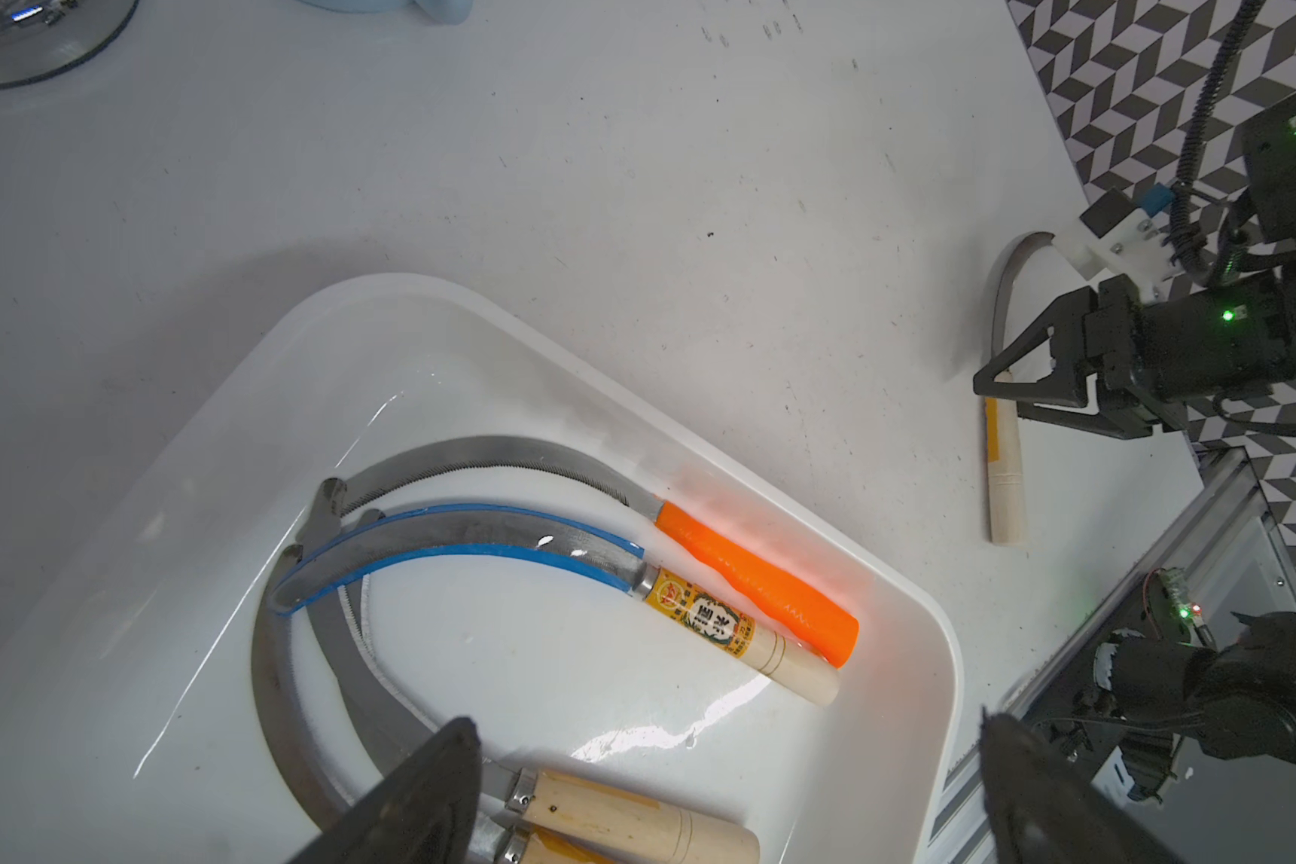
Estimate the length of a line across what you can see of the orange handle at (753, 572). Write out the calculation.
Real span ≈ 14.2 cm
Edge pixels: (663, 505), (853, 648)
Span in pixels = √((853 − 663)² + (648 − 505)²) = 238 px
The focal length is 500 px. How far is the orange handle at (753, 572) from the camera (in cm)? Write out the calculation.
Distance from the camera = focal length × real span ÷ span in pixels = 500 × 14.2 ÷ 238 = 29.8 cm
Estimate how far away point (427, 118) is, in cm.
27.3
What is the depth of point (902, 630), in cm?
29.8
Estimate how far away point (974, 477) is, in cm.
39.9
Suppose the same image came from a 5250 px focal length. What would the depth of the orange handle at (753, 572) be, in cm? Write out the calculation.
Distance from the camera = focal length × real span ÷ span in pixels = 5250 × 14.2 ÷ 238 = 313.2 cm
